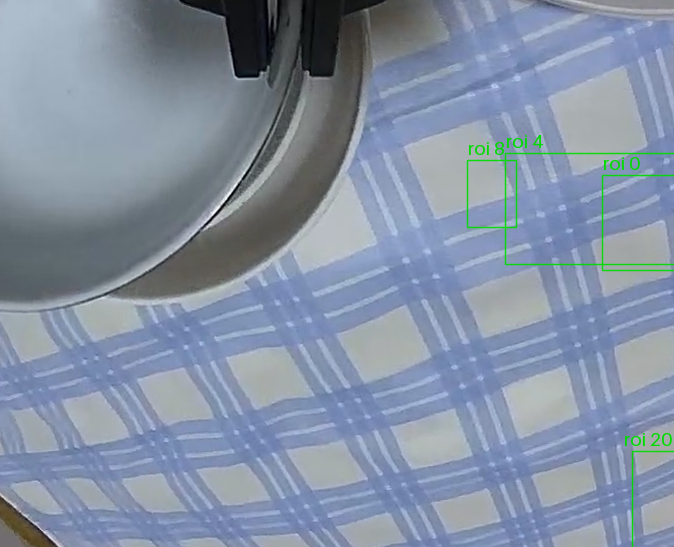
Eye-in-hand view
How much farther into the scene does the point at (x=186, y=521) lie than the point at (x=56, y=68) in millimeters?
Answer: Roughly 180 mm.
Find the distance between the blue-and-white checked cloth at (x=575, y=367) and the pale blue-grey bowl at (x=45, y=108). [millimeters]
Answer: It's about 216 mm.
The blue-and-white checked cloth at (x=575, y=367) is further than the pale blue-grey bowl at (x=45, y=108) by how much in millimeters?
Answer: 105 mm behind.
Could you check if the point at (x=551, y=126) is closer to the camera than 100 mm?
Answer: No
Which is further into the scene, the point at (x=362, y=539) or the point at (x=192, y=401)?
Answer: The point at (x=362, y=539), I'd say.
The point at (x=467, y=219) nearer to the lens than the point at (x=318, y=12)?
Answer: No
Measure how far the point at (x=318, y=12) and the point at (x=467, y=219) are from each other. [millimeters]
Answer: I'd say 128 mm.
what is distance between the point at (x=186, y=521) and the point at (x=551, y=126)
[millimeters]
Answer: I'd say 271 mm.
